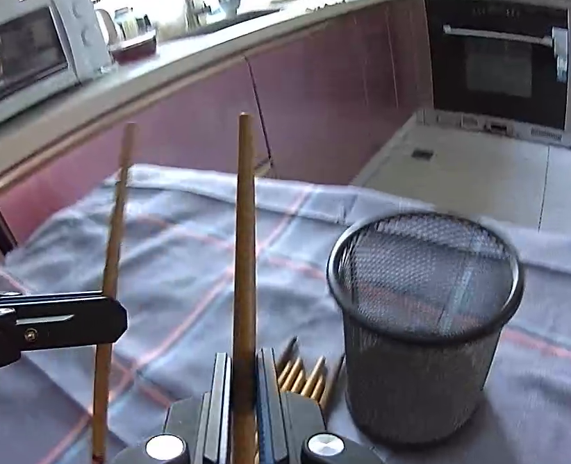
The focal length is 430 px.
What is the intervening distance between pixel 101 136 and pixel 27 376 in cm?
58.3

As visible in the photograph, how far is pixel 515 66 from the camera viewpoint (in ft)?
6.033

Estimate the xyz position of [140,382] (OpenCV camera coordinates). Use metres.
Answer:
(-0.098, 0.103, 0.268)

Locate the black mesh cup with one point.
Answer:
(424,321)

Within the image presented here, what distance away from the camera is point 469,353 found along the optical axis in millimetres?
159

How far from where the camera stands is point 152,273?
368 millimetres

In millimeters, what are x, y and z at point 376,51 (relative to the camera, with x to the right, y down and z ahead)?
(412, -796, 1735)

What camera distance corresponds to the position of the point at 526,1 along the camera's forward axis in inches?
62.96

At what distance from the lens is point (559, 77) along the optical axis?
1713 millimetres

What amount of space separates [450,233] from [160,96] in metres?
0.795

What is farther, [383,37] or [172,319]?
[383,37]

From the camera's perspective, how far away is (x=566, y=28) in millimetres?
1547

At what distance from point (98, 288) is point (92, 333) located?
0.230 meters

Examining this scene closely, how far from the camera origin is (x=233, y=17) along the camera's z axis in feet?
5.247

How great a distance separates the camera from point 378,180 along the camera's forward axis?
188.3cm

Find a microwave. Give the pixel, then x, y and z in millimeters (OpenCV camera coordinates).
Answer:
(15, 50), at (-571, -411, 731)

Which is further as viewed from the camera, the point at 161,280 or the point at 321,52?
the point at 321,52

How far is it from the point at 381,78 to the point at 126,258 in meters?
1.711
